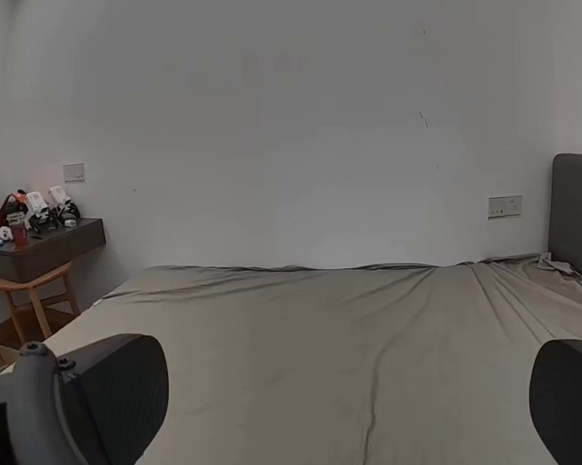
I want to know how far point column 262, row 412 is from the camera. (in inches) Roughly 26.6 in.
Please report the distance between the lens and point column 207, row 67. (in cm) Roughly 130.2 cm.
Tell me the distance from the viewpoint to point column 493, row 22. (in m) Roughly 1.027 m.
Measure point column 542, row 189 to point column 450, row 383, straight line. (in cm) Roughly 110.0 cm.
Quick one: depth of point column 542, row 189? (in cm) Roughly 119.4 cm.
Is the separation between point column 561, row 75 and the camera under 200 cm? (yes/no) Yes.
